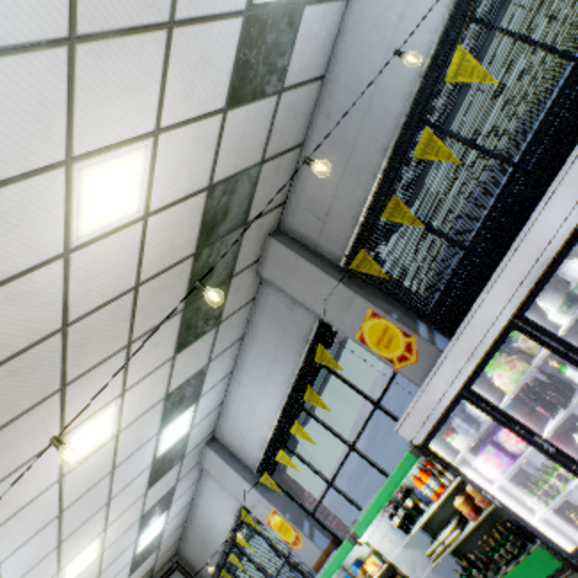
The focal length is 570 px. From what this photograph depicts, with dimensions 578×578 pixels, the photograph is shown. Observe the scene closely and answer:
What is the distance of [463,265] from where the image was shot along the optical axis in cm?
641

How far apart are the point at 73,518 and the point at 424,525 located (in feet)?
15.9

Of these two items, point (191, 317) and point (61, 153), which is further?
point (191, 317)

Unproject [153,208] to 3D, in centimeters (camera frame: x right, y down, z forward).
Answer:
(-127, -76, 515)

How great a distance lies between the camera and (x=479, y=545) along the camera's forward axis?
8011mm

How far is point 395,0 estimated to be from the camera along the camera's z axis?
221 inches

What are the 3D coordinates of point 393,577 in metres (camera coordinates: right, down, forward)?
(1.52, 4.29, 9.14)

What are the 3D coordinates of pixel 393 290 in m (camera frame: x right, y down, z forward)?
(1.24, -0.01, 7.08)

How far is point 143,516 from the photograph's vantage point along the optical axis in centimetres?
1043

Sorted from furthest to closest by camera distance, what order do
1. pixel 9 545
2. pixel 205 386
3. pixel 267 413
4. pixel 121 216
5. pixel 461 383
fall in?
1. pixel 267 413
2. pixel 205 386
3. pixel 9 545
4. pixel 461 383
5. pixel 121 216

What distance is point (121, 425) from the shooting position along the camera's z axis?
7377 millimetres

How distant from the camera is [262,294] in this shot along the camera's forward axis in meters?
8.62

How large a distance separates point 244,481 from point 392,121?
7.23 meters

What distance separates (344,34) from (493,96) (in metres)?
1.75

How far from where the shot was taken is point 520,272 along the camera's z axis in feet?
16.3

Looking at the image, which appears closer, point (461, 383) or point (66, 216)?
point (66, 216)

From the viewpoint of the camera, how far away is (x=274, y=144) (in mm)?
6372

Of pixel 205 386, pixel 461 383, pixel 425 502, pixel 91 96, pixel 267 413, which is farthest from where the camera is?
pixel 267 413

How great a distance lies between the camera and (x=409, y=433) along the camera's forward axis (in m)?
6.50

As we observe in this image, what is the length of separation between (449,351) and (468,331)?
0.33 metres

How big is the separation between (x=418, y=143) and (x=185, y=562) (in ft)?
40.6

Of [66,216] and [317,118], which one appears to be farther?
[317,118]

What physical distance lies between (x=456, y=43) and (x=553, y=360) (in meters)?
3.10
